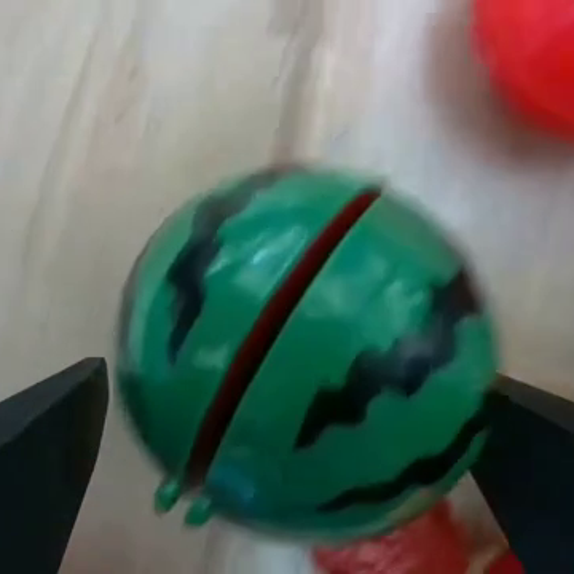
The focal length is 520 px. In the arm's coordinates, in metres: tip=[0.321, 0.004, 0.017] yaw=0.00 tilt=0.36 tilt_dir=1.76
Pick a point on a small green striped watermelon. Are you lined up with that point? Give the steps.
Small green striped watermelon: pixel (308, 351)
Where the gripper would land: (280, 382)
Offset right in the image ≈ 0.003 m
Offset up in the image ≈ 0.012 m
Image right, in the arm's axes = (cos(yaw), sin(yaw)) = (cos(0.00), sin(0.00)) = (1.000, 0.000)
Image up, in the arm's axes = (-sin(yaw), cos(yaw)) = (0.000, 1.000)
Move = offset right × image right + offset up × image up = 0.003 × (1.000, 0.000) + 0.012 × (0.000, 1.000) = (0.003, 0.012) m
Goal = tip + move = (0.321, 0.004) + (0.003, 0.012) = (0.324, 0.016) m
Length of the move = √(0.003² + 0.012²) = 0.012 m
Lined up (within 0.02 m)? 0.012 < 0.02, so yes
